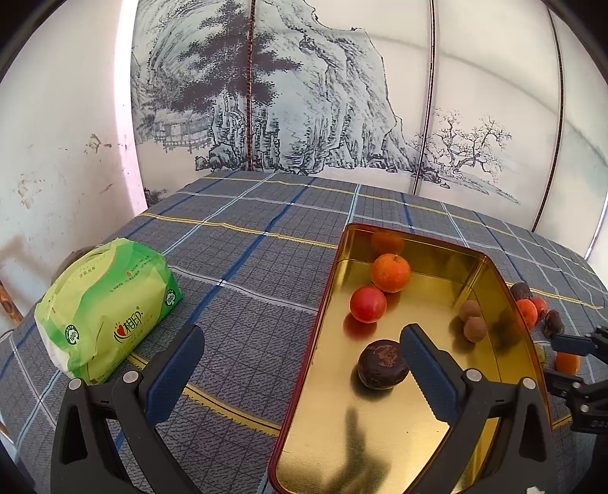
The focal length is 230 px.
What's the range from the camera to the spot at (391,431)? Round it.

About 11cm.

the depth at the spot at (428,214)? Round it.

About 41cm.

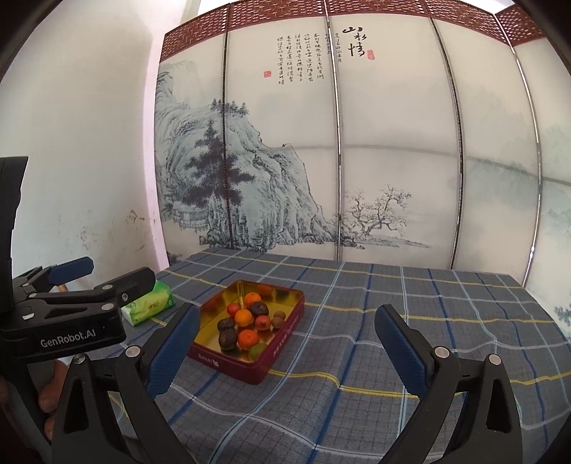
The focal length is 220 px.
What's the range from the camera to the spot at (297,184)? Round it.

About 86cm.

the depth at the spot at (289,372)? Round it.

About 31cm.

